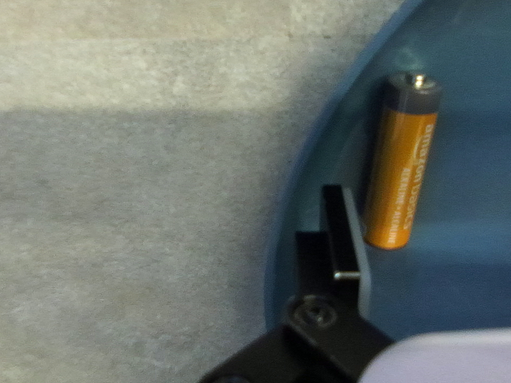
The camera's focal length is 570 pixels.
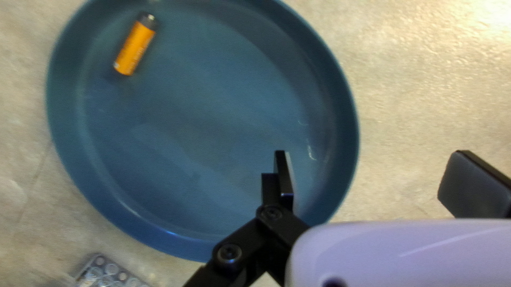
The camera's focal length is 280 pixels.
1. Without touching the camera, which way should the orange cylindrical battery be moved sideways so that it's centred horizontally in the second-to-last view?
Left
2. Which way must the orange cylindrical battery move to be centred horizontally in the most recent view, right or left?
Right
